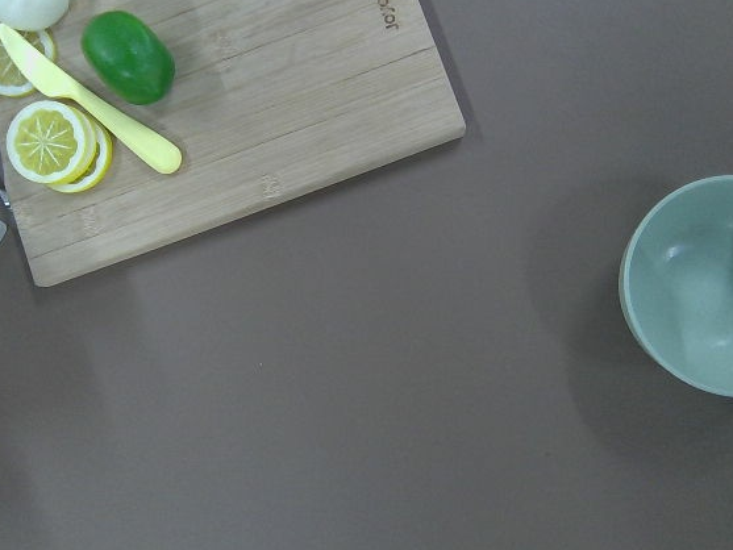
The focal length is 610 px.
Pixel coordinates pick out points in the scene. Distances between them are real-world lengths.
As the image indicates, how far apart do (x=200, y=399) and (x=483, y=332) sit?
20.9 centimetres

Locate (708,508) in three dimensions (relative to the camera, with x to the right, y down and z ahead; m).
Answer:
(0.233, 0.160, 0.421)

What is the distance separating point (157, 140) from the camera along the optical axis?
425 millimetres

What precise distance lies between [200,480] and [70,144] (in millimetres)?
254

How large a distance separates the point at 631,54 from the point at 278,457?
38.2cm

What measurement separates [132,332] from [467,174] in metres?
0.270

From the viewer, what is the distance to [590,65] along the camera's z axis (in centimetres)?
44.4

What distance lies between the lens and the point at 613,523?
42.3cm

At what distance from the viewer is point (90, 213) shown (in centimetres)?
43.1

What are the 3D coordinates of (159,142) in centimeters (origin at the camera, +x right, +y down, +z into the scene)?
(-14.5, -9.3, 42.5)

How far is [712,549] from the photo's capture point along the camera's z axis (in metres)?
0.419

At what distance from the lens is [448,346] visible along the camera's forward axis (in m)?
0.435

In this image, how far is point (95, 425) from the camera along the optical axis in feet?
1.440

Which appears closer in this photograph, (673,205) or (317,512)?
(673,205)

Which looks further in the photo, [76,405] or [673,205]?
[76,405]

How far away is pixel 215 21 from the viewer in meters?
0.437

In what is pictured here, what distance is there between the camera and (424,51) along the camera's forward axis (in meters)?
0.431

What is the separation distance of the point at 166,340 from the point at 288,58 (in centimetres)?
22.1

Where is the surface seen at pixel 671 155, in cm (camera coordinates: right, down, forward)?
(21.5, -8.4, 43.8)

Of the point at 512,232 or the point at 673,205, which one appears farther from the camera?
the point at 512,232

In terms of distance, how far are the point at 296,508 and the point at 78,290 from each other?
22.6cm
